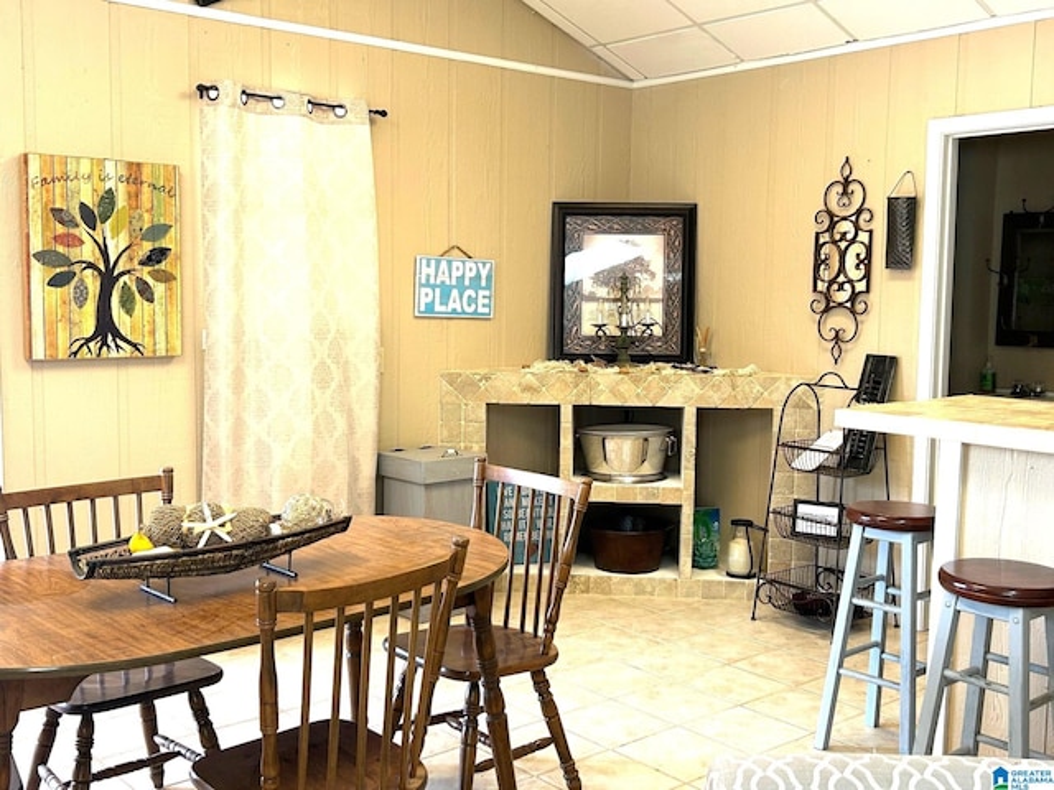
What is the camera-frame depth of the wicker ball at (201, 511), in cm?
260.3
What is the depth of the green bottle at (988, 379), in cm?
597.3
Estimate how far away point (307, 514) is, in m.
2.703
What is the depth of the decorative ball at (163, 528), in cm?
252.0
